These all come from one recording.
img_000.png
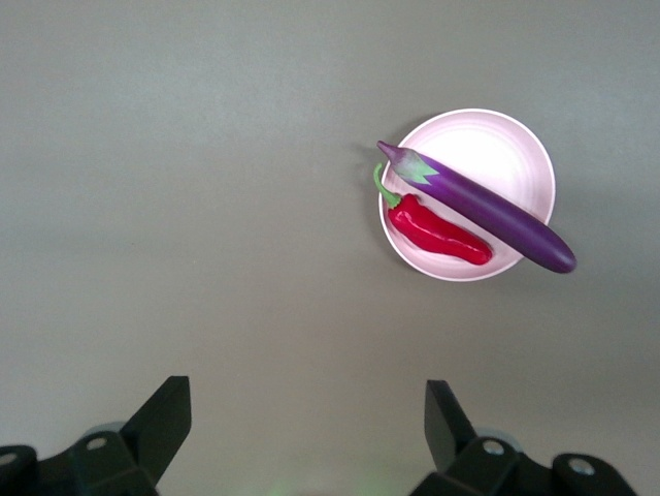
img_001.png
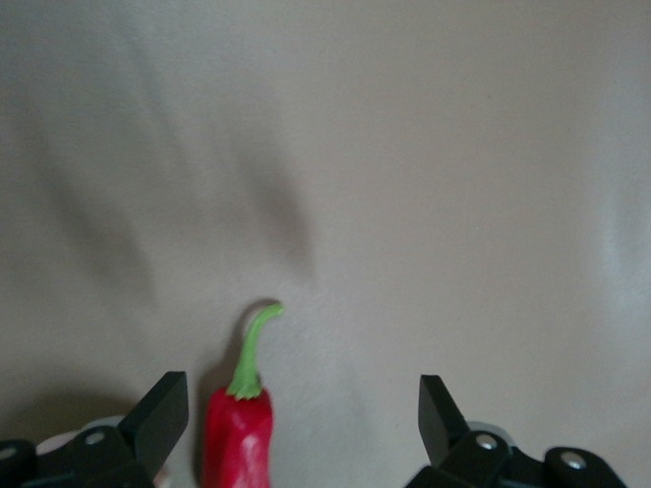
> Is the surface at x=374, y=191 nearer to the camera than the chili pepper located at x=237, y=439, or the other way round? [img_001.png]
The chili pepper located at x=237, y=439
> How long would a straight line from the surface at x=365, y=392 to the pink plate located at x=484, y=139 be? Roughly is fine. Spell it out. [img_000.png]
Three hundred seventy-one millimetres
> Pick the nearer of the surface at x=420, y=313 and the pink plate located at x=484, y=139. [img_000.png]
The pink plate located at x=484, y=139
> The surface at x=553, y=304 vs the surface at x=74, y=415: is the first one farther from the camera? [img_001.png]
Yes
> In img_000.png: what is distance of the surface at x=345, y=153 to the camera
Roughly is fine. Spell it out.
Four hundred eighty-three millimetres
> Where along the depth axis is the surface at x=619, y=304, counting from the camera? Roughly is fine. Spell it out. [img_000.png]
Five hundred five millimetres
